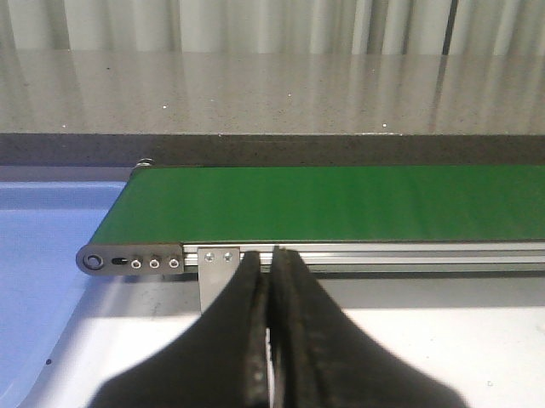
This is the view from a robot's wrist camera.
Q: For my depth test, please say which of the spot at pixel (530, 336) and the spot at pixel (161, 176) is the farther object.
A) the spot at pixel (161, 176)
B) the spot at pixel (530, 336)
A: A
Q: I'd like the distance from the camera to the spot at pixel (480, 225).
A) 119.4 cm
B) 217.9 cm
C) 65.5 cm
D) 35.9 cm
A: D
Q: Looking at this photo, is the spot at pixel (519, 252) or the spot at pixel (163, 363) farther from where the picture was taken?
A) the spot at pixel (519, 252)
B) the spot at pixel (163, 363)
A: A
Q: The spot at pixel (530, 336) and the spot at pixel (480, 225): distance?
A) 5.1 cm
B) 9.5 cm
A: B
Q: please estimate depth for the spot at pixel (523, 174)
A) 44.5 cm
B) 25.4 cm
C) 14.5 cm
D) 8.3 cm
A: A
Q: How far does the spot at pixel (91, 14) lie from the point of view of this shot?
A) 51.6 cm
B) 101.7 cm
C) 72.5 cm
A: B
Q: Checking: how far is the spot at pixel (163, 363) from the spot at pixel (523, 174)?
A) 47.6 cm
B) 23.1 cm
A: A
